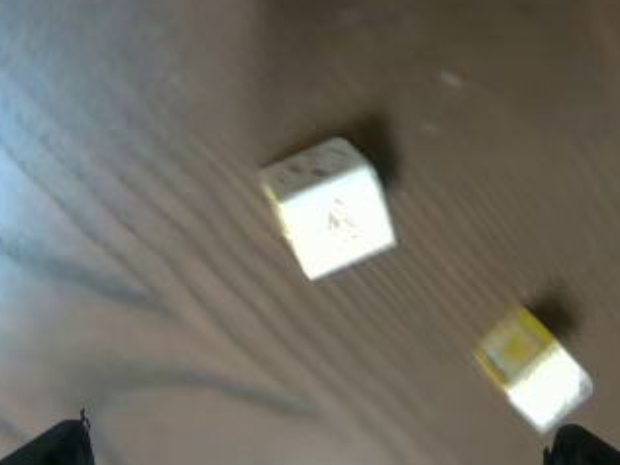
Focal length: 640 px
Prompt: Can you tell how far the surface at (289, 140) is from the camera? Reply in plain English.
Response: Seen from the camera, the surface at (289, 140) lies at a depth of 21.0cm.

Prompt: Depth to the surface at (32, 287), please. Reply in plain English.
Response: In this image, the depth of the surface at (32, 287) is roughly 20.9cm.

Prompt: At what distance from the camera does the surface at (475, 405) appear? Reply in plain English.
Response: In this image, the depth of the surface at (475, 405) is roughly 29.0cm.

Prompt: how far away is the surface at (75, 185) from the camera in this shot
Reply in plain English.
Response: The camera sees the surface at (75, 185) at a depth of 19.8cm.

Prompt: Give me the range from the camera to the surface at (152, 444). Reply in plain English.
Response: The surface at (152, 444) appears at a camera distance of 25.0cm.

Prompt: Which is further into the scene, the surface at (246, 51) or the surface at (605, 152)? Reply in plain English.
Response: Looking at the surface at (246, 51) and the surface at (605, 152), the one further back is the surface at (605, 152).

